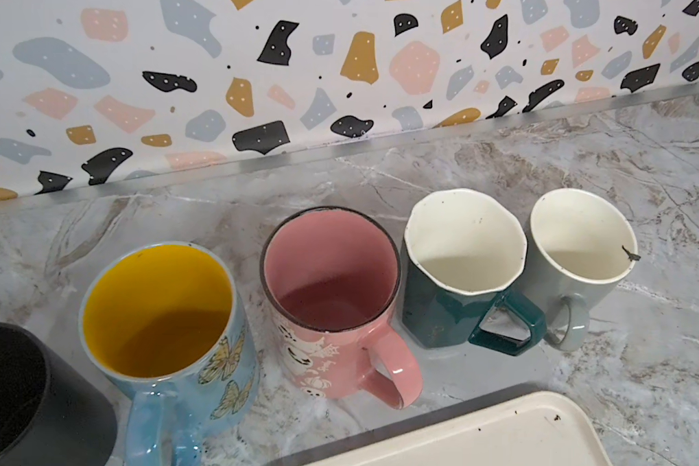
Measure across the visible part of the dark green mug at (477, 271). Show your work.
Real span ≈ 7.7 cm
Opposite edges: (405, 270), (521, 272)
Apparent span = √((521 - 405)² + (272 - 270)²) = 116 px
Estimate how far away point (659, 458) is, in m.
0.370
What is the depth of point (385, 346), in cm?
27.2
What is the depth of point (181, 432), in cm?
30.7
